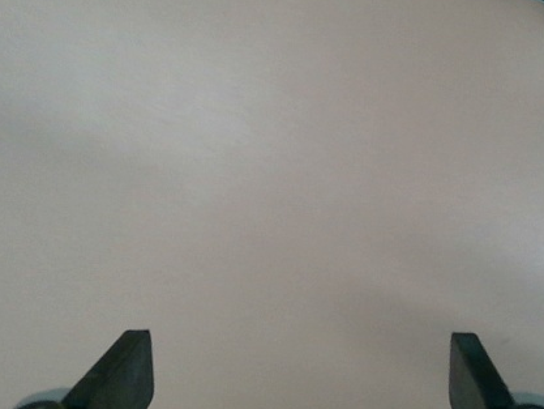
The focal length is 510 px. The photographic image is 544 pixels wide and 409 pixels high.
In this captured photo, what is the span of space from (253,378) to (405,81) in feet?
1.03

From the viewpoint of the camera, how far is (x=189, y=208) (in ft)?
1.61

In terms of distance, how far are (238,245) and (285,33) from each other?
0.673 ft

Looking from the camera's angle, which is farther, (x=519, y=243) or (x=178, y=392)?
(x=178, y=392)

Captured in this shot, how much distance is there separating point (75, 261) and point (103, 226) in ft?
0.14

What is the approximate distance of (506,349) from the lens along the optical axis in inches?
18.34

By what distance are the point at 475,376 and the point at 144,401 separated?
0.09 metres

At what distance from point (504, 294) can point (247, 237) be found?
250 millimetres

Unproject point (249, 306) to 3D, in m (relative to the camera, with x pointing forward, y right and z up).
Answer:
(0.491, -0.020, -0.095)

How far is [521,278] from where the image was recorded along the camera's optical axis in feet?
1.51

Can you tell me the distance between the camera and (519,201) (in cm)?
45.7

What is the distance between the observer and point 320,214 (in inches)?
18.85

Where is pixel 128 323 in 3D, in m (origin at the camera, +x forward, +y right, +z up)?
(0.506, -0.134, -0.111)

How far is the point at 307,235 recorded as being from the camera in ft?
1.58

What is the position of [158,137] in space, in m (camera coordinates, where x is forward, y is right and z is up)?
(0.491, -0.106, 0.064)

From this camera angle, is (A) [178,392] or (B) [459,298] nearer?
(B) [459,298]

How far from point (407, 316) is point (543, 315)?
0.425 feet

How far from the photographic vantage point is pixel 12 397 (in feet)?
1.71

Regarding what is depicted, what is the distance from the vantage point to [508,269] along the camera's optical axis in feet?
1.51

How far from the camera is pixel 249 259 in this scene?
489mm
